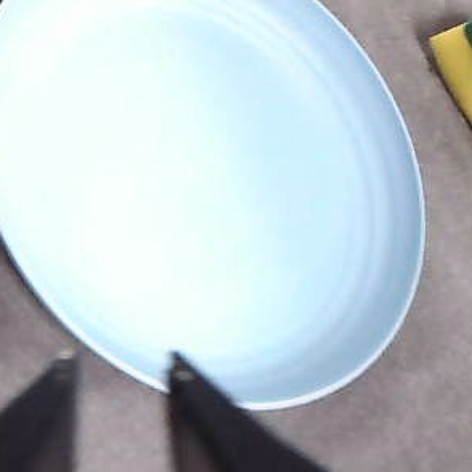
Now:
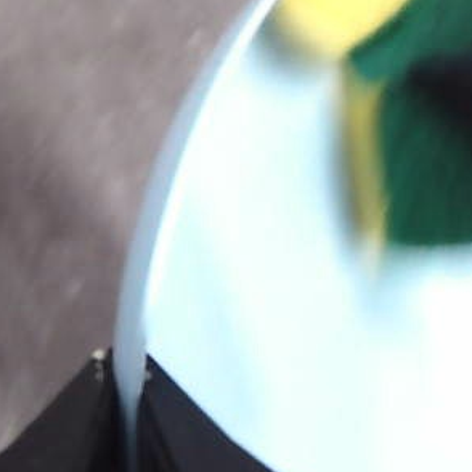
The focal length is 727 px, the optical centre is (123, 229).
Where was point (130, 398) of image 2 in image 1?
on the gripper
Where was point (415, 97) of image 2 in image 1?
out of view
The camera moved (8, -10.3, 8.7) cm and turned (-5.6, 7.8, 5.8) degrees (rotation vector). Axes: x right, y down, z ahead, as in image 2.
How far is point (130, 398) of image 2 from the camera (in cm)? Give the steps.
Same point in image 1: it moves with the camera, so can't triangulate
Depth ≈ 11.4 cm
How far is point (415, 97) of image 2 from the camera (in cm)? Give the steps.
Same point in image 1: out of view, so can't triangulate
Depth ≈ 17.9 cm
